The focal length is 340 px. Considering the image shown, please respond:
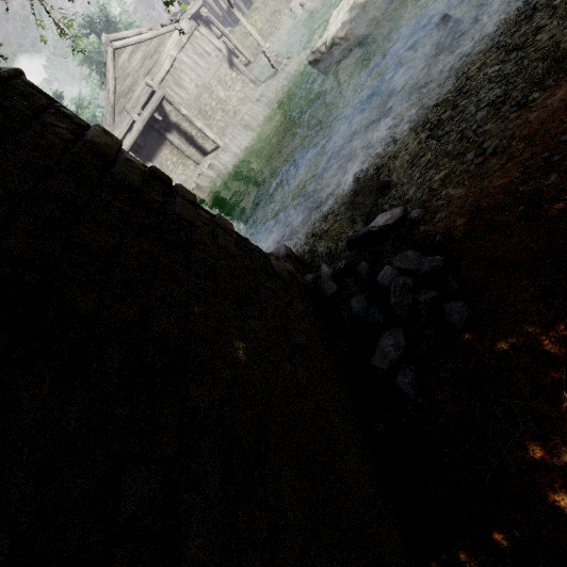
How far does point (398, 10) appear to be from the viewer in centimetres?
1550

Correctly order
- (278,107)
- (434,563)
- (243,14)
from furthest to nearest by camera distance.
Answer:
(243,14)
(278,107)
(434,563)

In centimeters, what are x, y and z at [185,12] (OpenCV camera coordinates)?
(-751, -2094, 2669)

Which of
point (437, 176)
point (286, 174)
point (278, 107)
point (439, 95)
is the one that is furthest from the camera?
point (278, 107)

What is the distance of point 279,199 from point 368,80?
6427mm

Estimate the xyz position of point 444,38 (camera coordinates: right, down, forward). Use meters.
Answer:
(5.25, -7.97, 11.19)

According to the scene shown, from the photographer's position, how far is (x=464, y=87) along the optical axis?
336 inches

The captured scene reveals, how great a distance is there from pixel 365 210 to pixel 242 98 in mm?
20921

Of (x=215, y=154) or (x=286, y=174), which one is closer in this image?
(x=286, y=174)

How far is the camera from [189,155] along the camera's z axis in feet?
84.7

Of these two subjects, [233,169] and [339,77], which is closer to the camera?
[339,77]

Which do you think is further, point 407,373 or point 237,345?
point 407,373

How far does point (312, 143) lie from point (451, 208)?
11569 millimetres

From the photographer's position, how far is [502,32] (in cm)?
864

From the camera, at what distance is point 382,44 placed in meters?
15.8

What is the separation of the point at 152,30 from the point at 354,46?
1402 cm

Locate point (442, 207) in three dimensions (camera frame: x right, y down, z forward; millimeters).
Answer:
(3029, -1460, 6491)

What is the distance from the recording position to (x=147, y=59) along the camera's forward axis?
22.7 metres

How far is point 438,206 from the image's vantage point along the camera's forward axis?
21.7ft

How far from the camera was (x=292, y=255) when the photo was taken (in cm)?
917

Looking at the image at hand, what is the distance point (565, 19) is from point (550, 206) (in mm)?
5033

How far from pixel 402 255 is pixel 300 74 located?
2118 cm

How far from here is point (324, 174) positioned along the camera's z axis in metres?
13.6
